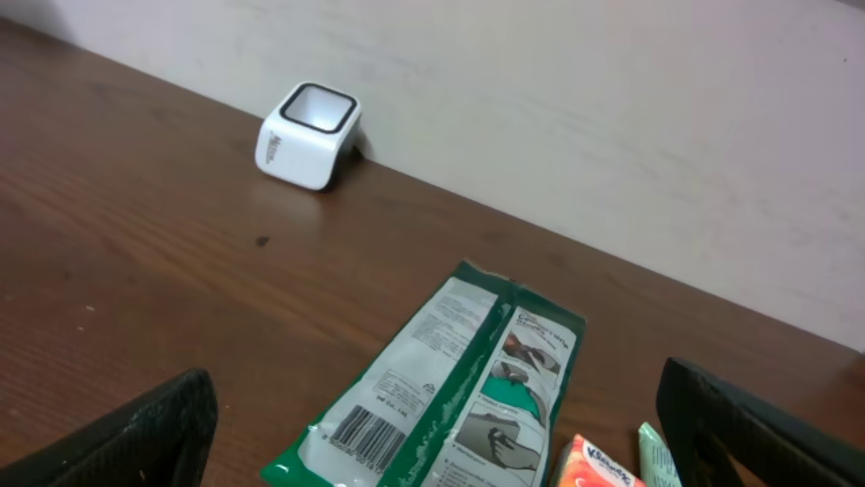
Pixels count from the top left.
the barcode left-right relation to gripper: left
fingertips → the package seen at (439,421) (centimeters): 20
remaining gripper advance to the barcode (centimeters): 11
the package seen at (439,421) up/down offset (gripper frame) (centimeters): down 15
